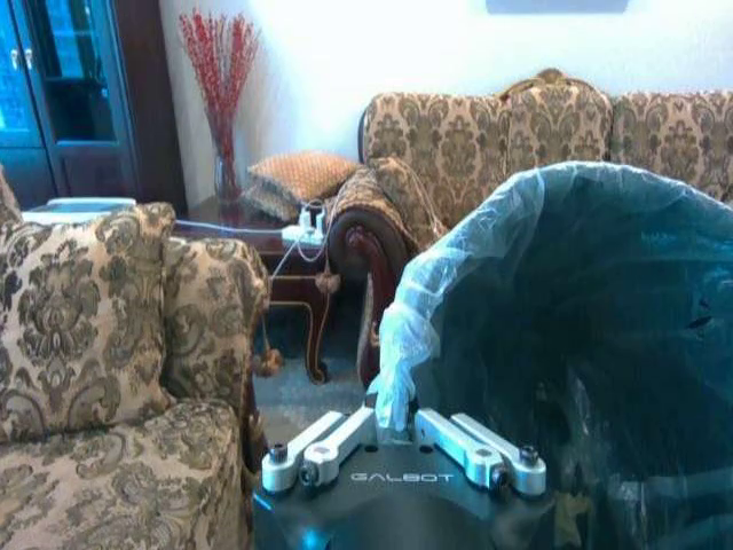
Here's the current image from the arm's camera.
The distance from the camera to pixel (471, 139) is 188.7 centimeters.
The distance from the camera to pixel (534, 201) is 19.3 centimeters.
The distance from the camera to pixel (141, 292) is 85.7 centimeters.
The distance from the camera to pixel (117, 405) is 80.3 centimeters.
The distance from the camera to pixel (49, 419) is 78.2 centimeters.
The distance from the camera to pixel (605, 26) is 197.9 centimeters.
